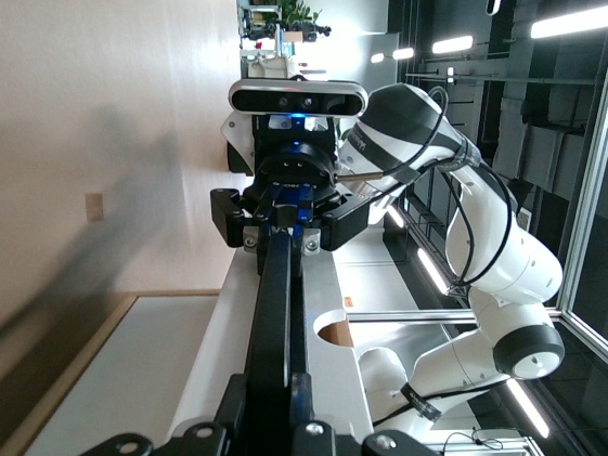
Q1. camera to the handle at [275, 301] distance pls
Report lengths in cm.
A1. 18.9 cm

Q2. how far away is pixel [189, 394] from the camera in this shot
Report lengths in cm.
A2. 17.1 cm

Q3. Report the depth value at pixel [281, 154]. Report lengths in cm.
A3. 30.4 cm

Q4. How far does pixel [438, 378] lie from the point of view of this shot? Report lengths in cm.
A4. 76.3 cm

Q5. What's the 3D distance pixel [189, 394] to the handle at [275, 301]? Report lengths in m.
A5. 0.053 m

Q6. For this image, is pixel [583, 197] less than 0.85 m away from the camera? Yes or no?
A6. no

